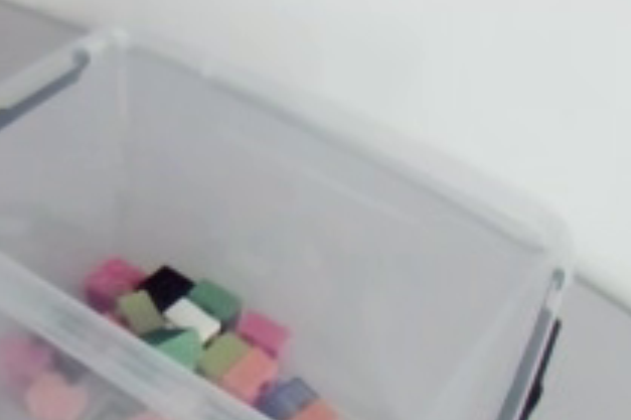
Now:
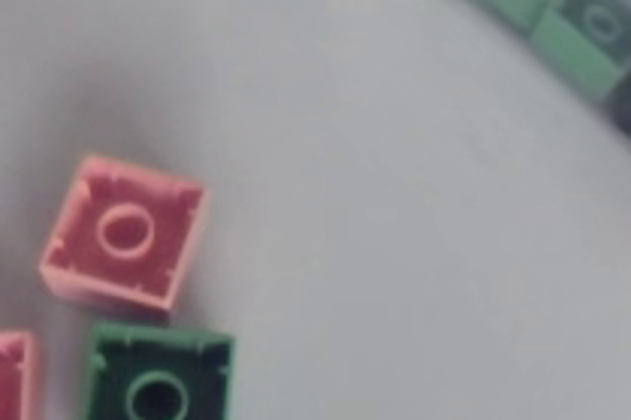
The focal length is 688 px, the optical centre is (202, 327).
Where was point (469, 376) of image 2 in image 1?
out of view
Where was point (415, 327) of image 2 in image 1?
out of view
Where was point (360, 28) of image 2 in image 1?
out of view
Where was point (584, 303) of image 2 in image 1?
out of view
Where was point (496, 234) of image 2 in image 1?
out of view
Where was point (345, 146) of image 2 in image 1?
out of view
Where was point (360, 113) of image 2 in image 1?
out of view
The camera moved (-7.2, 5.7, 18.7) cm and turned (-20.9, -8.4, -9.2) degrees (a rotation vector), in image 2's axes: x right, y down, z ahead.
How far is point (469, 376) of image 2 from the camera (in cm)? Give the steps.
Match in image 1: out of view, so can't triangulate
Depth ~ 17.0 cm
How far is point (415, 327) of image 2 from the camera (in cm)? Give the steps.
Match in image 1: out of view, so can't triangulate
Depth ~ 17.3 cm
